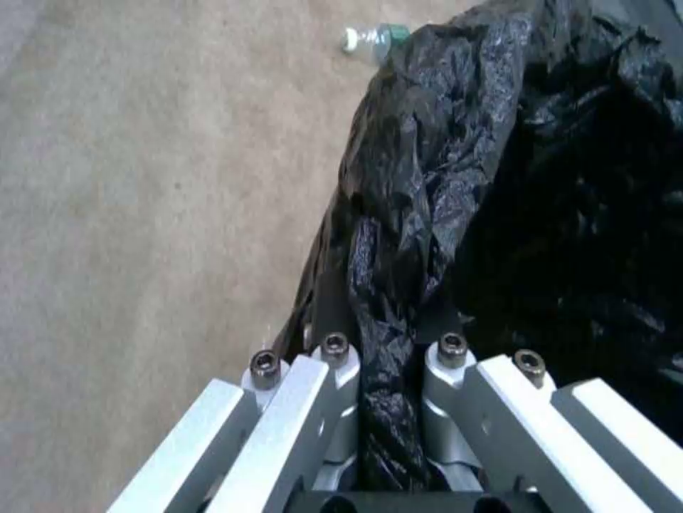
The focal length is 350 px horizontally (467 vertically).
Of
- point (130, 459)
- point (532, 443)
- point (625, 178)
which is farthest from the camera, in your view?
point (130, 459)

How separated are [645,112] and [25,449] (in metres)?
0.50

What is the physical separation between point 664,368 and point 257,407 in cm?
22.6

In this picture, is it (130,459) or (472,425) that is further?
(130,459)

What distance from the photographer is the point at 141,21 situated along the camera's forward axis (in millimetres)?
555

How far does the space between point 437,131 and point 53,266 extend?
0.45 m

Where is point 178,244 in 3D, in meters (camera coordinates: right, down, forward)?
(-0.215, -0.016, 0.454)

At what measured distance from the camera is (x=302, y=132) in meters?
0.61

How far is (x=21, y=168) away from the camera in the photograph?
410mm

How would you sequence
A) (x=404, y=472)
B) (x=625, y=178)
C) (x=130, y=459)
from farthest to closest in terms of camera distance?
(x=130, y=459), (x=625, y=178), (x=404, y=472)

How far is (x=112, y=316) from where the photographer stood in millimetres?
396

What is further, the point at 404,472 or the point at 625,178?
the point at 625,178

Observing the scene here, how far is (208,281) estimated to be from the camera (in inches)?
17.80

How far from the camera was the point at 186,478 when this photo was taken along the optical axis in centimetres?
6.6

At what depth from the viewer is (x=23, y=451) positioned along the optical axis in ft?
1.07

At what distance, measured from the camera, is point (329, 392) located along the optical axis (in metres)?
0.09

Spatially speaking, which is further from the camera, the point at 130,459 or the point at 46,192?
the point at 46,192

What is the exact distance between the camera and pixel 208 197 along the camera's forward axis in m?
0.49

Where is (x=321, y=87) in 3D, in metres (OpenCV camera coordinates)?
(-0.041, -0.250, 0.670)

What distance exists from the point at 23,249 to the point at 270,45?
18.06 inches

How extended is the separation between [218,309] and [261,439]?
400 millimetres

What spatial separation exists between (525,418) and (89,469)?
41.4 centimetres

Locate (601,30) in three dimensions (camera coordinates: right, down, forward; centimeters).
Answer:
(10.9, -7.3, 14.5)
